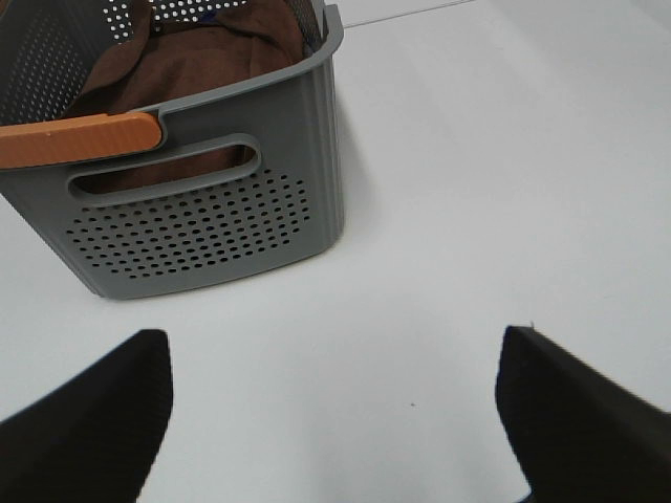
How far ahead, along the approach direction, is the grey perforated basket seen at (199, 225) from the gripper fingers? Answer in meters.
approx. 0.248 meters

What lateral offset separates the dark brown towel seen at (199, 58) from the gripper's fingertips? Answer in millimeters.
left 111 millimeters

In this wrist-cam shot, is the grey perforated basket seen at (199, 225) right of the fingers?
nope

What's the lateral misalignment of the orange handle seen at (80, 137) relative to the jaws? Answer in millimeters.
left 136 millimeters

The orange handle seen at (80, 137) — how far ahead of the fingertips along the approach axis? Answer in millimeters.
approx. 185 millimeters

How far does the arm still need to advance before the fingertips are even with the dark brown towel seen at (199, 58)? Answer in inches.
approx. 14.8 inches

